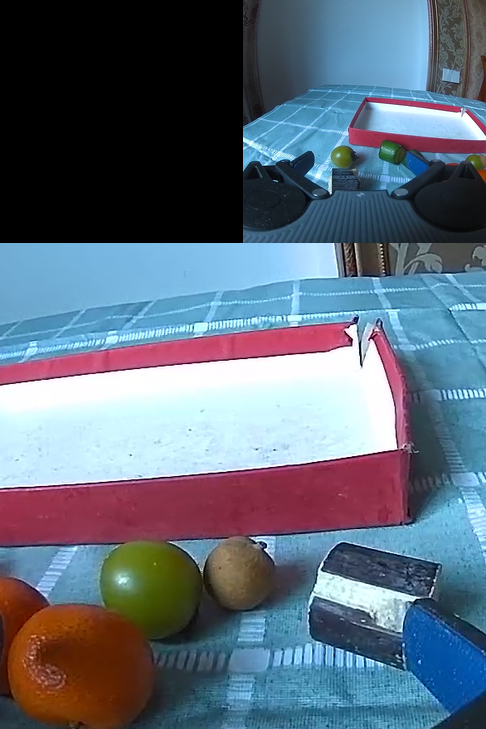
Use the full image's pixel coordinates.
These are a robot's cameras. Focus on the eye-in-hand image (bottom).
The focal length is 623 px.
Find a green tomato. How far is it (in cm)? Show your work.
Position in the image: (150, 586)
Opposite edges: (110, 552), (195, 616)
Size in the image = √((195 − 110)² + (616 − 552)²) = 106 px
Physical size ≈ 3.6 cm
Distance = focal length × physical size / size in the image = 623 × 3.6 / 106 = 21.2 cm
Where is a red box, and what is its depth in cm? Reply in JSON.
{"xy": [111, 514], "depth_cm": 26.0}
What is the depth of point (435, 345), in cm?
44.5
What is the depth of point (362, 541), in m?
0.245
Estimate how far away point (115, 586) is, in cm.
20.3
